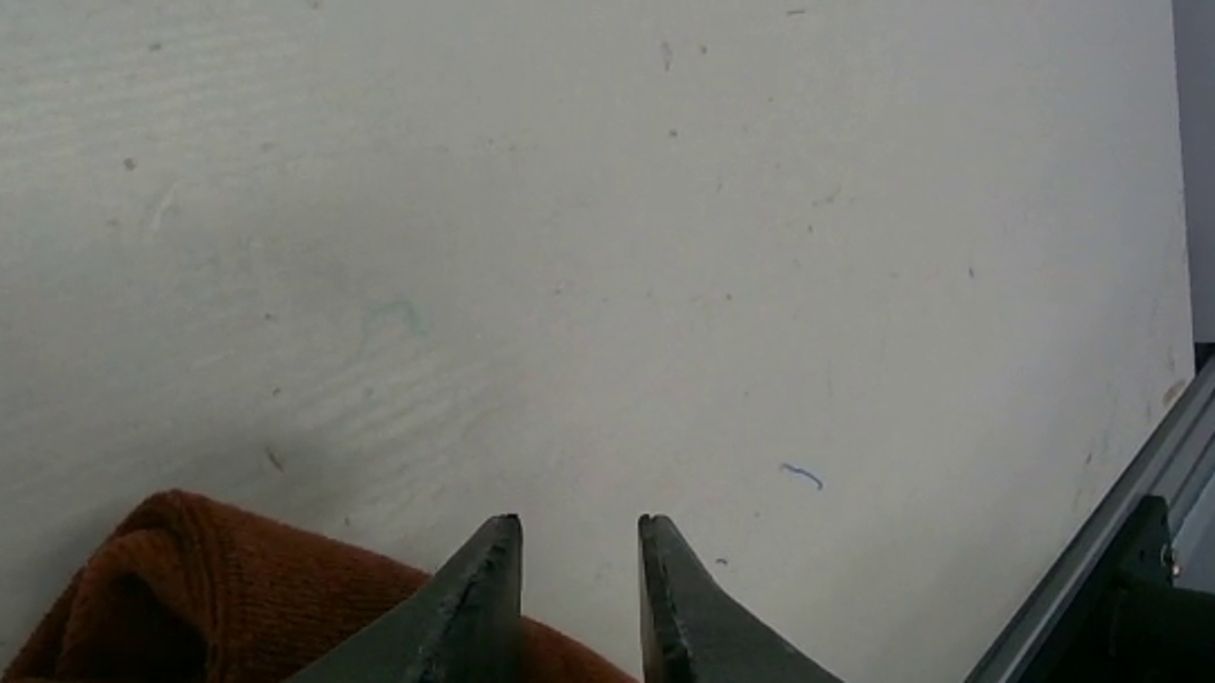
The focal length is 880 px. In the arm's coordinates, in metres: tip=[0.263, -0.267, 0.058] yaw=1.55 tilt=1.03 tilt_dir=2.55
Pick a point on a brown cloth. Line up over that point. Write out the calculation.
Brown cloth: pixel (206, 600)
Where the gripper would land: (425, 489)
Offset right in the picture: about -0.053 m
Offset up in the picture: about -0.007 m
Picture right, in the arm's axes = (cos(yaw), sin(yaw)) = (cos(1.55), sin(1.55)) = (0.021, 1.000)
Picture up, in the arm's axes = (-sin(yaw), cos(yaw)) = (-1.000, 0.021)
Move = offset right * picture right + offset up * picture up = -0.053 * (0.021, 1.000) + (-0.007) * (-1.000, 0.021) = (0.006, -0.053) m
Goal = tip + move = (0.263, -0.267) + (0.006, -0.053) = (0.269, -0.320) m
Length of the move = sqrt(0.006^2 + (-0.053)^2) = 0.053 m
Already lined up (within 0.02 m)? 0.053 >= 0.02, so no
